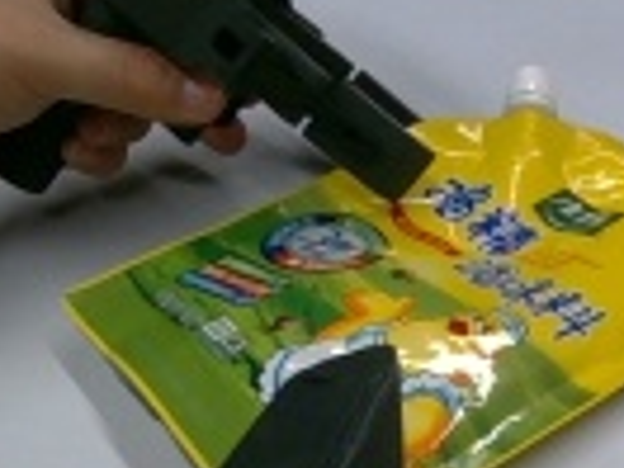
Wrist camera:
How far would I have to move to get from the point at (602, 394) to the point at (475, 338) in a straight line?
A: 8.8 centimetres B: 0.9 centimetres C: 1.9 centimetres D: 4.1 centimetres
D

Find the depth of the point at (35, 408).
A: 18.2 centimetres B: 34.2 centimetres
B

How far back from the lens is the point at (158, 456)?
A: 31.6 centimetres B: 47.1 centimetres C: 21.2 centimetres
A

